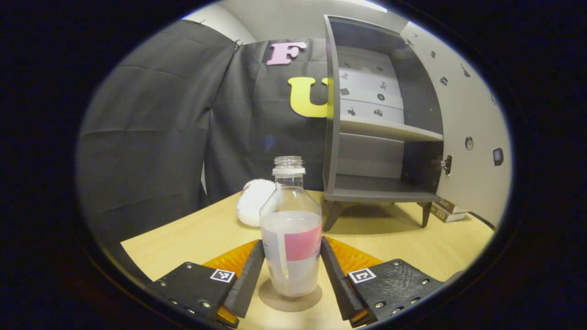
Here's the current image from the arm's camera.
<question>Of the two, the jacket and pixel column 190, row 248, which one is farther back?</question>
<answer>I can't see the jacket here.</answer>
<question>Depth to the grey cabinet, please.</question>
<answer>45.8 cm</answer>
<question>Find the table. Give the pixel, then the depth in cm.</question>
<answer>column 192, row 238, 27.9 cm</answer>
